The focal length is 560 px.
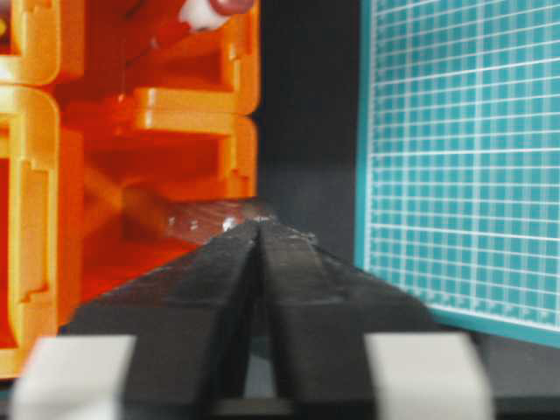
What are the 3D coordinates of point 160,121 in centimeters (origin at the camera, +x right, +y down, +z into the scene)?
(-5.1, -4.0, 25.8)

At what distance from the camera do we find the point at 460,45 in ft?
1.144

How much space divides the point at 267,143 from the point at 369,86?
4.40 inches

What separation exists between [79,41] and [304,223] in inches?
9.94

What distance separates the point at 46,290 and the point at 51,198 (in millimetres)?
34

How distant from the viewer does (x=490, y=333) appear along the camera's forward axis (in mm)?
334

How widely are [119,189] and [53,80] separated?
0.548 ft

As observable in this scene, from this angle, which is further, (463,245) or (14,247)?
(463,245)

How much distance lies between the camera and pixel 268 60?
0.476m

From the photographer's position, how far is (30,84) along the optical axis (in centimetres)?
20.2

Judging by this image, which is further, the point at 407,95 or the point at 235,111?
the point at 407,95

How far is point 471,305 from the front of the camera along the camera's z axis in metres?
0.343

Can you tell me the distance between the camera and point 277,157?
46.8cm

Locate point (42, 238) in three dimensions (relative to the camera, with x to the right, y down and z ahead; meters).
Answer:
(-0.084, 0.012, 0.206)

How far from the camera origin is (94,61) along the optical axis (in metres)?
0.389

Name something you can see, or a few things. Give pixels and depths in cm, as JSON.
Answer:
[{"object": "container rack", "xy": [150, 105], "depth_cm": 25.7}, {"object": "scraper", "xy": [206, 220], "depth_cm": 24.8}]

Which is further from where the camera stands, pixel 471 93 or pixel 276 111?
pixel 276 111

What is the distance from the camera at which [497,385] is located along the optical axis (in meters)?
0.334
